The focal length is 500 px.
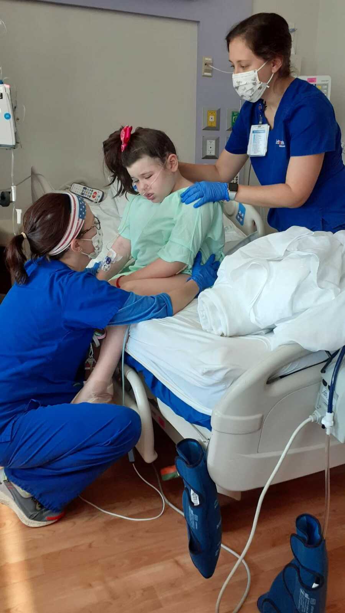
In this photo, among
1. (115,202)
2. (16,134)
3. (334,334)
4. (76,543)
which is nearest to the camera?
(334,334)

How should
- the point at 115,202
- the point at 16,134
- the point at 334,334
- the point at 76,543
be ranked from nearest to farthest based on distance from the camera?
the point at 334,334 → the point at 76,543 → the point at 16,134 → the point at 115,202

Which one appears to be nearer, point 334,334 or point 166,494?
point 334,334

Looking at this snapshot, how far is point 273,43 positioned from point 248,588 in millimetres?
1697

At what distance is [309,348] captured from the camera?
1229mm

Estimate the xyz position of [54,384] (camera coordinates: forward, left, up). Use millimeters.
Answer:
(1624, 383, -252)

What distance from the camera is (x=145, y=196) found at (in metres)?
1.85

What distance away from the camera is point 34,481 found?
1541mm

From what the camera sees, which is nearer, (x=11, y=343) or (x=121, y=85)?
(x=11, y=343)

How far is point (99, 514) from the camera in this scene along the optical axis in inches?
63.6

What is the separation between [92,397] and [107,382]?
0.21ft

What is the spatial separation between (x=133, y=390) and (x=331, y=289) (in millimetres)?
728

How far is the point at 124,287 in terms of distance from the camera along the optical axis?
1.76 m

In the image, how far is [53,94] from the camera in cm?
283

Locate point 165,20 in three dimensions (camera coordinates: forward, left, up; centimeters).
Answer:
(297, 4, 170)

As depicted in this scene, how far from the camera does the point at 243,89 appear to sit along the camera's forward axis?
1.82m

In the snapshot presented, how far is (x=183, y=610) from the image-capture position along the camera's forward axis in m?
1.26

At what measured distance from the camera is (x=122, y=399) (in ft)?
5.63

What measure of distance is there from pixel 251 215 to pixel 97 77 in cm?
124

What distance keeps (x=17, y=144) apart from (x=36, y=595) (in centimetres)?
183

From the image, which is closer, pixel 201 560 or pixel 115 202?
pixel 201 560

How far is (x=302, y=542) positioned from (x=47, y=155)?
2512 millimetres

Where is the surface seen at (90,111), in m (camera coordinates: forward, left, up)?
(2.94, 0.48, 1.15)
